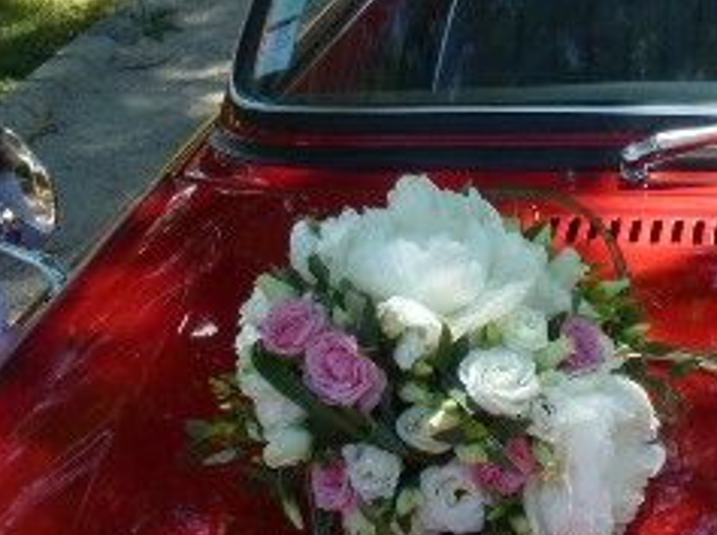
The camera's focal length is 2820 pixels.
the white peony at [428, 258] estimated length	0.6 feet.
